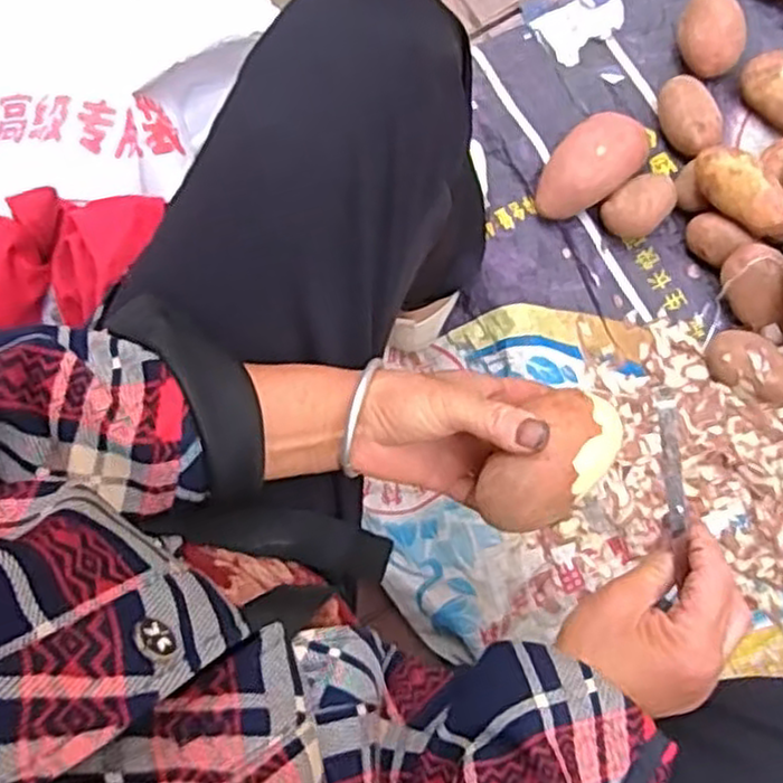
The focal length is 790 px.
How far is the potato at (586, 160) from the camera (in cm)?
86.5
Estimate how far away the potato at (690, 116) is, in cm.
88.2
